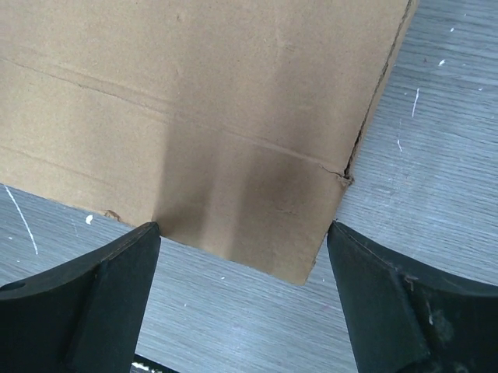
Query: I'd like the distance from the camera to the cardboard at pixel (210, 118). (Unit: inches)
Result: 5.0 inches
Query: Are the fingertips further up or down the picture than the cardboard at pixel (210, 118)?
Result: down
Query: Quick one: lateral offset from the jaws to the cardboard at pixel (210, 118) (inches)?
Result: 0.5 inches left
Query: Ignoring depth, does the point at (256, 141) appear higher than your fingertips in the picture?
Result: yes
